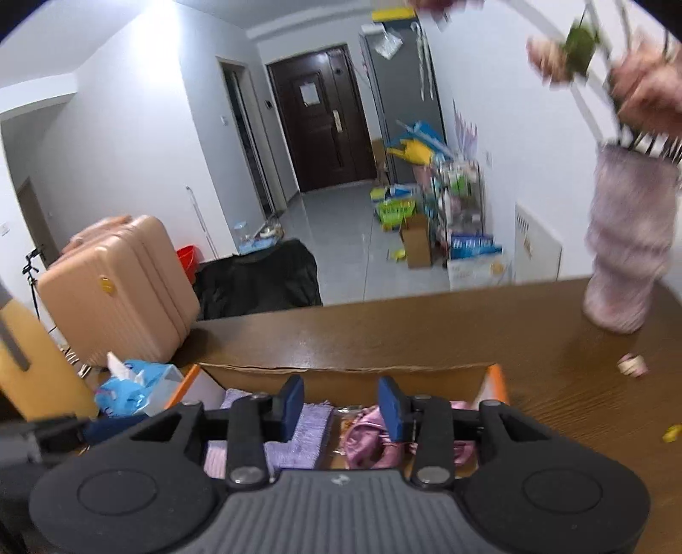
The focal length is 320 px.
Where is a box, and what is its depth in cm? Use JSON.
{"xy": [415, 227], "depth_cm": 192.7}
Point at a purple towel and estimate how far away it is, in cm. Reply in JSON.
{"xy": [299, 453], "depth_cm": 27.4}
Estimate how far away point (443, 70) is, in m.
1.720
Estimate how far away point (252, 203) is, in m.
3.097
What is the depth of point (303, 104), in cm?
369.7
